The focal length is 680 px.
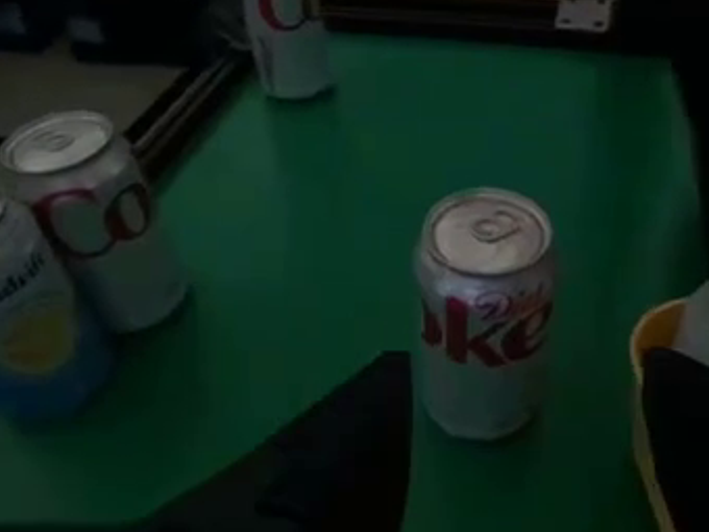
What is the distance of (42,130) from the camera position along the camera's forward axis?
379 millimetres

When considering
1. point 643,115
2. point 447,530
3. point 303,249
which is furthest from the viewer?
point 643,115

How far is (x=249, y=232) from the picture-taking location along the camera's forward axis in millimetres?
494

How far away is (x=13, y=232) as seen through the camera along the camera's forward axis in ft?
1.107

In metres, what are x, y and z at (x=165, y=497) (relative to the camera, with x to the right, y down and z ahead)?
(-0.092, 0.115, 0.353)

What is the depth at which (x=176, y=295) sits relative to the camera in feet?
1.431

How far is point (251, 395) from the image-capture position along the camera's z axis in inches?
15.40

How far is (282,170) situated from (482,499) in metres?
0.313

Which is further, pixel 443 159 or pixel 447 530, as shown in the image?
pixel 443 159

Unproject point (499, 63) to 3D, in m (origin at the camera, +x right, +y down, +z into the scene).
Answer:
(0.138, -0.192, 0.628)

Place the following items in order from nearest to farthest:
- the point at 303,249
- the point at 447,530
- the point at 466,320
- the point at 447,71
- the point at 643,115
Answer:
1. the point at 466,320
2. the point at 447,530
3. the point at 303,249
4. the point at 643,115
5. the point at 447,71

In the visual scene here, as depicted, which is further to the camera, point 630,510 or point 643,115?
point 643,115

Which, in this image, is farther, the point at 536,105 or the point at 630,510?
the point at 536,105

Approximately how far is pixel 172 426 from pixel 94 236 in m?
0.109

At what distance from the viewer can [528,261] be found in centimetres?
26.8

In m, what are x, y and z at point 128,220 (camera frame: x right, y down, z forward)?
(-0.119, -0.025, 0.384)

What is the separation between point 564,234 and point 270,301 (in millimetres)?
201

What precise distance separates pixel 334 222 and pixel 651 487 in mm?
278

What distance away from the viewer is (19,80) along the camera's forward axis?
2618mm

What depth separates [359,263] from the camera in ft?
1.496

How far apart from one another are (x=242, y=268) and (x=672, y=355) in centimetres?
39.3

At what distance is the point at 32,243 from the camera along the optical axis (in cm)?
34.6

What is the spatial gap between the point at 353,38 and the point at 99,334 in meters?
0.421
